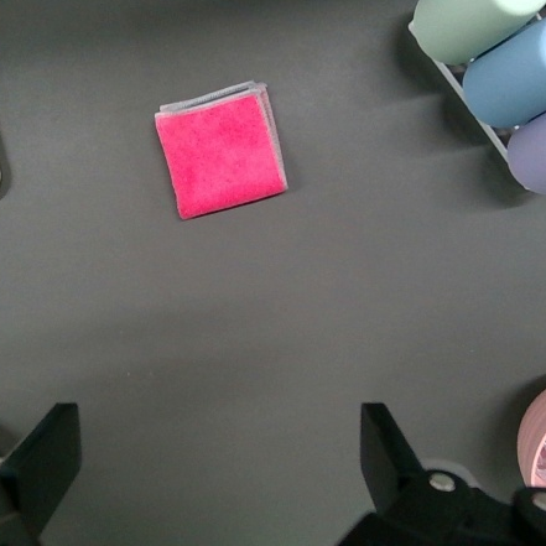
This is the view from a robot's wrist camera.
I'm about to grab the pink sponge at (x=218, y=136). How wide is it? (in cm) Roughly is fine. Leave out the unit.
12

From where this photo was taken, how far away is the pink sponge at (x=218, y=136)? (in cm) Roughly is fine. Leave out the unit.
50

